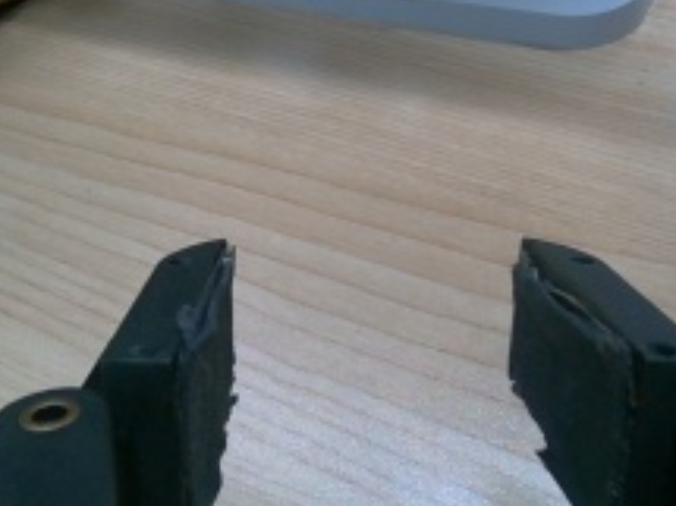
Operator: Which one is closer up, the spot at pixel (45, 256) or the spot at pixel (413, 422)? Answer in a sentence.
Robot: The nearer to the camera, of the spot at pixel (45, 256) and the spot at pixel (413, 422), is the spot at pixel (413, 422).
Operator: Depth reading at the spot at pixel (281, 23)? A rough figure will do. Answer in a sentence.
Robot: Relative to the camera, the spot at pixel (281, 23) sits at a depth of 26 centimeters.
Operator: Depth reading at the spot at pixel (152, 410)? A rough figure will do. Answer in a sentence.
Robot: The camera depth at the spot at pixel (152, 410) is 7 centimeters.
Operator: the depth at the spot at pixel (470, 161)? A rough figure will do. Answer in a sentence.
Robot: The estimated depth of the spot at pixel (470, 161) from the camera is 20 centimeters.
Operator: whether the spot at pixel (344, 227) is farther from the viewer than the spot at pixel (416, 385)
Return a boolean.
Robot: True
Operator: Find the distance between the spot at pixel (45, 256) and the spot at pixel (413, 422). A rough figure will do. Answer in a sentence.
Robot: distance from the spot at pixel (45, 256) to the spot at pixel (413, 422) is roughly 12 centimeters
Operator: Work out how far the spot at pixel (344, 227) is from the spot at pixel (416, 385). A rough figure will do. Answer in a sentence.
Robot: In the real scene, the spot at pixel (344, 227) and the spot at pixel (416, 385) are separated by 5 centimeters, point to point.
